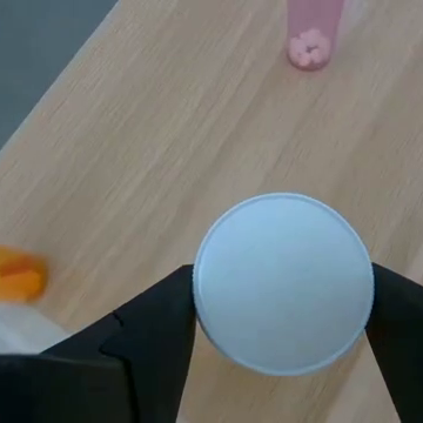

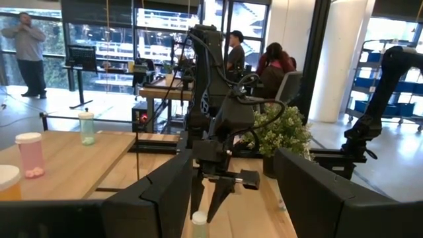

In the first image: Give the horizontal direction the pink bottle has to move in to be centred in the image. left
